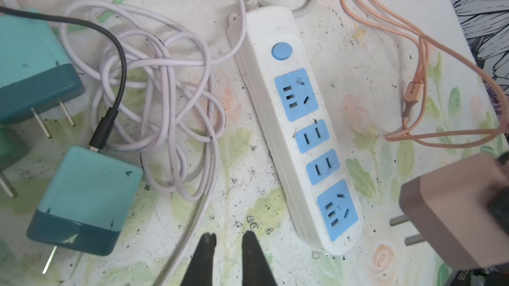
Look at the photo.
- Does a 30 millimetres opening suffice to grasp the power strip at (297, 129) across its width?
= No
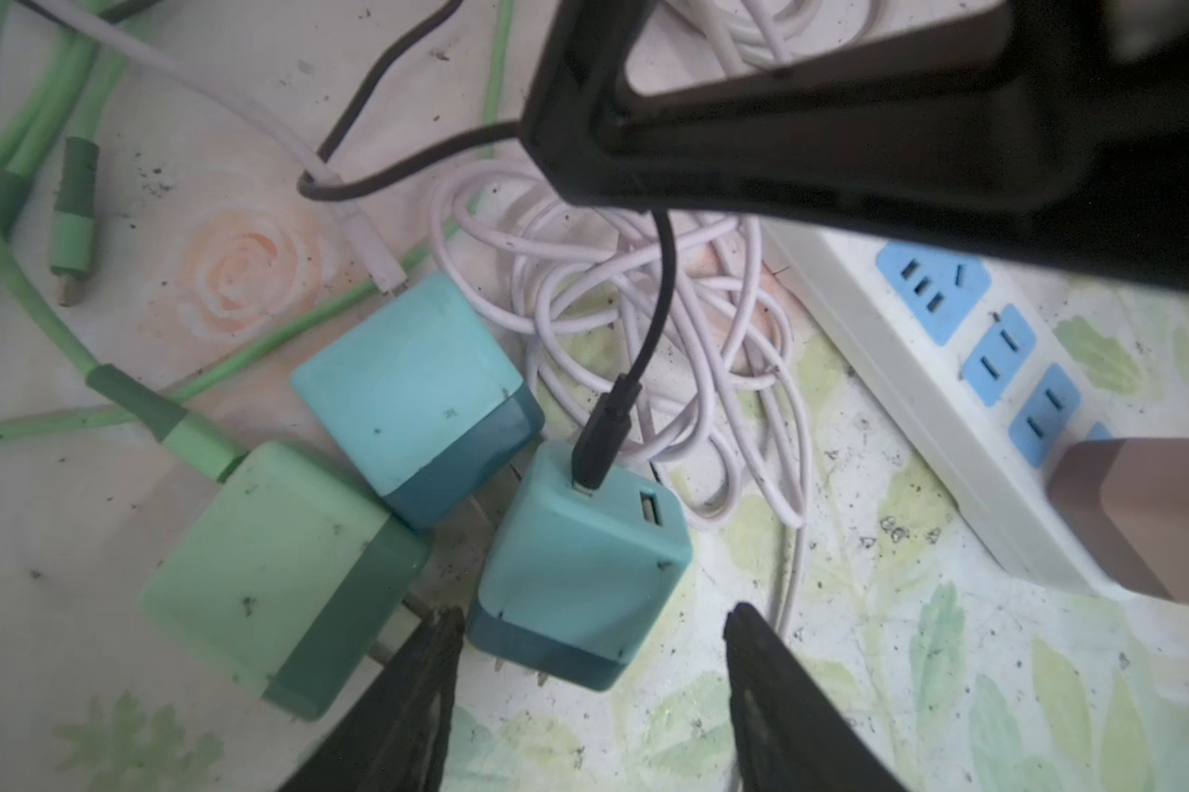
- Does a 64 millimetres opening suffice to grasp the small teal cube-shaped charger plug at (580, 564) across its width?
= Yes
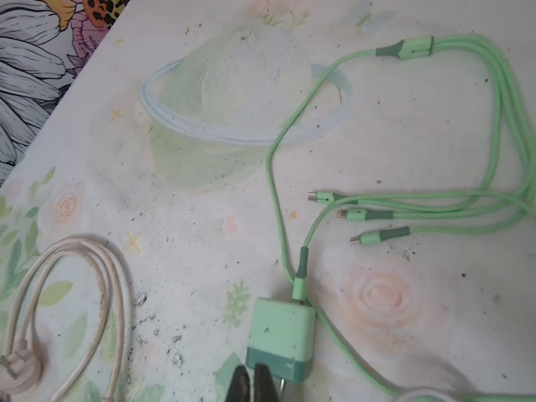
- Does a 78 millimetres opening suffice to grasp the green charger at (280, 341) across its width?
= Yes
